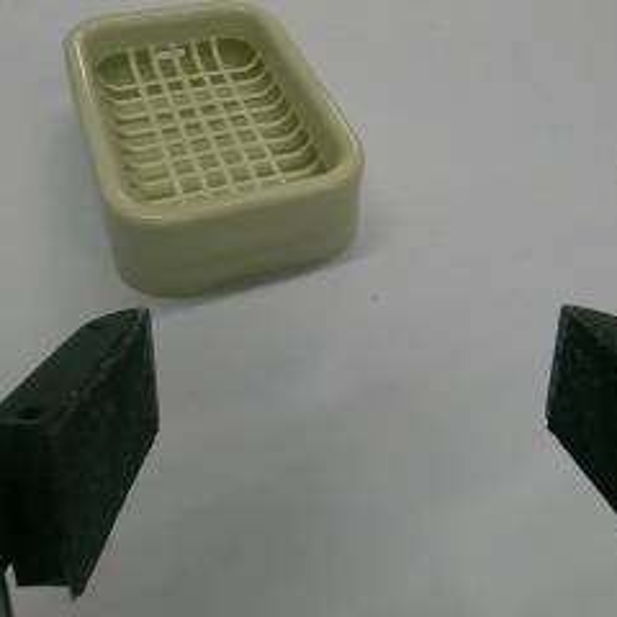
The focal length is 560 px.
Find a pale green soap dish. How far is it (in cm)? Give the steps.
Pixel: (224, 147)
Opposite edges: (97, 167), (334, 107)
Size in the image = sqrt((334 - 97)**2 + (167 - 107)**2) = 244 px
Actual size ~ 8.1 cm
Distance from the camera = focal length * actual size / size in the image = 560 * 8.1 / 244 = 18.6 cm
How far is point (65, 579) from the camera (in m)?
0.068
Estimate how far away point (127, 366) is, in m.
0.086
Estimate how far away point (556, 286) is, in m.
0.192
